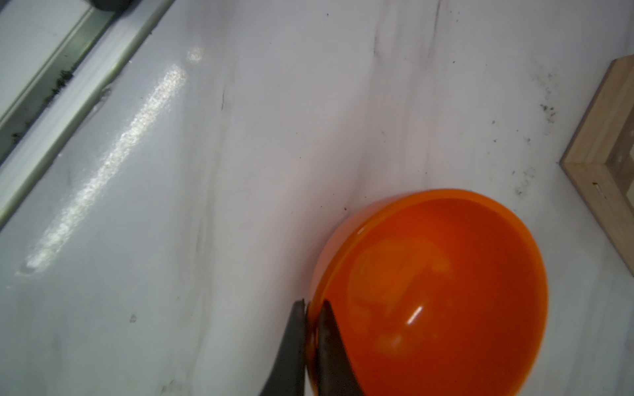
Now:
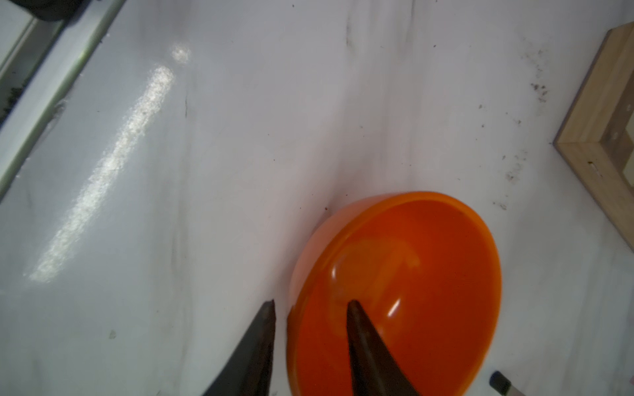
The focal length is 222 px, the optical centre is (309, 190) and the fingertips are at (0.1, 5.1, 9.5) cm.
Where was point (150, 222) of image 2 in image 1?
[178, 209]
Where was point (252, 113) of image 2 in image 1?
[283, 110]
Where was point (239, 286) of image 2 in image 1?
[259, 279]
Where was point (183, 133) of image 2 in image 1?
[218, 125]
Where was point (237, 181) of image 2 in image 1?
[264, 174]
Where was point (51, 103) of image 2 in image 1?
[99, 86]
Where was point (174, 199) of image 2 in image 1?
[204, 188]
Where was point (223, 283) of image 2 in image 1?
[244, 275]
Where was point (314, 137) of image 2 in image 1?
[338, 138]
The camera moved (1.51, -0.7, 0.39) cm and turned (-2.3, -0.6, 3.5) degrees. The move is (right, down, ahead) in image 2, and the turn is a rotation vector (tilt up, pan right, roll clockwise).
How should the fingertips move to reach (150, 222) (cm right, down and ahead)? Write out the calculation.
Match in image 1: (178, 209)
Lens distortion: small
Without the rotation = (178, 209) rotated by (2.3, 0.6, -3.5) degrees = (183, 208)
Disparity in x = 183 − 150 = 33 px
Pixels from centre = 183 − 309 = -126 px
Depth = (focal length × move right − pixels from centre × move ahead) ÷ disparity = (222 × 1.51 − (-126) × 0.39) ÷ 33 = (335.22 − (-49.14)) ÷ 33 = 384.36 ÷ 33 = 11.6 cm
Right of the camera = (x − centre x) × depth ÷ focal length = (150 − 309) × 11.6 ÷ 222 = -8.3 cm
Down from the camera = (y − centre y) × depth ÷ focal length = (222 − 190) × 11.6 ÷ 222 = 1.7 cm
From the fingertips = (right, down, depth) − fingertips = (-8.3, 1.7, 11.6) − (0.1, 5.1, 9.5) = (-8.4, -3.4, 2.1) cm
Would closing now pinch that exact spot? no
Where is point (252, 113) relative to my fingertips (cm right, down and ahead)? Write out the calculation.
Match in image 1: (283, 110)
Lens distortion: small
Without the rotation = (283, 110) rotated by (2.3, 0.6, -3.5) degrees = (280, 102)
Disparity in x = 280 − 252 = 28 px
Pixels from centre = 280 − 309 = -29 px
Depth = (focal length × move right − pixels from centre × move ahead) ÷ disparity = (222 × 1.51 − (-29) × 0.39) ÷ 28 = (335.22 − (-11.31)) ÷ 28 = 346.53 ÷ 28 = 12.4 cm
Right of the camera ≈ -3.2 cm
Down from the camera ≈ -4.0 cm
From the fingertips = (right, down, depth) − fingertips = (-3.2, -4.0, 12.4) − (0.1, 5.1, 9.5) = (-3.3, -9.1, 2.9) cm
Would closing now pinch that exact spot? no
